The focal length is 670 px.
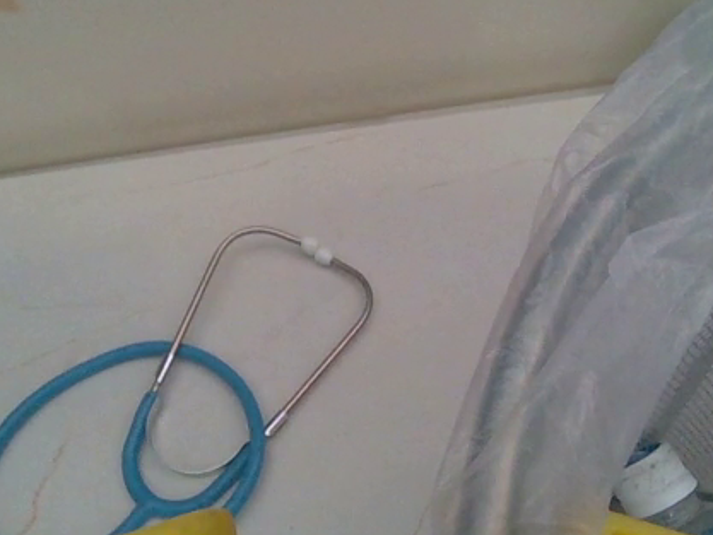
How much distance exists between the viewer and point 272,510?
356 millimetres

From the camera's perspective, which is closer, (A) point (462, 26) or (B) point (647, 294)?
(B) point (647, 294)

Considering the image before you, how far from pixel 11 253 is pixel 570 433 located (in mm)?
457

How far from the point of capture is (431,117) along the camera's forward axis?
529 millimetres

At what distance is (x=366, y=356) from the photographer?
1.338 feet

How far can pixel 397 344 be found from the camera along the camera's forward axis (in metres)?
0.412

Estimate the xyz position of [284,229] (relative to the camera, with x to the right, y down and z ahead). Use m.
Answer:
(-0.049, -0.025, 0.467)

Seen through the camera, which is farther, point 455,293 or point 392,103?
point 392,103

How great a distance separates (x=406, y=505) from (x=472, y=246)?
0.593 feet

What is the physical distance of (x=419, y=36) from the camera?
0.504m

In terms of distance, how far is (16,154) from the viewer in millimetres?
517

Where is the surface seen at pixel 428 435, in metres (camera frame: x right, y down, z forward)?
(0.041, 0.095, 0.378)

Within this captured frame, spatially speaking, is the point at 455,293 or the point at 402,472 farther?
the point at 455,293

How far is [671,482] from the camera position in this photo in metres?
0.260

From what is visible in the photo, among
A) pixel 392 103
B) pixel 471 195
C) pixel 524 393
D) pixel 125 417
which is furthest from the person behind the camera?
pixel 392 103

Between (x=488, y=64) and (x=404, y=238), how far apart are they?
17.4cm

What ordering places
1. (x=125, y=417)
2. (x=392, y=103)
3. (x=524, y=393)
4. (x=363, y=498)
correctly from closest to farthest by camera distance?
1. (x=524, y=393)
2. (x=363, y=498)
3. (x=125, y=417)
4. (x=392, y=103)

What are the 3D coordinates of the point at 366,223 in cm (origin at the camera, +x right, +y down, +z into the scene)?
(0.8, -3.0, 46.9)

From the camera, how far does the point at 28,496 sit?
0.365 m

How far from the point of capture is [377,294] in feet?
1.422

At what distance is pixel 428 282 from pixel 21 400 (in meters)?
0.256

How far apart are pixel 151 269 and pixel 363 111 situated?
21.3 centimetres
